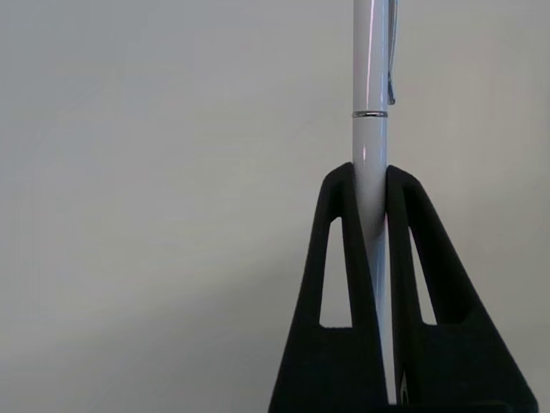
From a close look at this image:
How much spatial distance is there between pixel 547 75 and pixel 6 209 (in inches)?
8.87

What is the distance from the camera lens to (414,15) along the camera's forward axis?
0.621 ft

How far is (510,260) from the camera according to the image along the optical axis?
0.178m

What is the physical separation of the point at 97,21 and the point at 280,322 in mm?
141

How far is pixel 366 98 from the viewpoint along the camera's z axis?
11.7 cm

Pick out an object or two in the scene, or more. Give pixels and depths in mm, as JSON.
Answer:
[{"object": "pen", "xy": [371, 73], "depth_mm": 117}]

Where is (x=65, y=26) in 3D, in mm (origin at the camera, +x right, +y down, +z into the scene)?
(-83, -72, 197)

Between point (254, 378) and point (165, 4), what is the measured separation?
0.154m

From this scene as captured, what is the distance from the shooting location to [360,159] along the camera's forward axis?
118 millimetres

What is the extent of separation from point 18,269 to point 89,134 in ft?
0.189

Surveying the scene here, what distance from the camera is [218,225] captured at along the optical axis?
0.187 metres

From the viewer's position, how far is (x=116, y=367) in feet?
0.604

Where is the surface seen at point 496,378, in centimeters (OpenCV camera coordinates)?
(3.4, 2.6, 6.7)

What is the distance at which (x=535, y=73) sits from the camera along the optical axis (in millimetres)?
184

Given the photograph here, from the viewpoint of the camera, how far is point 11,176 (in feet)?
0.634
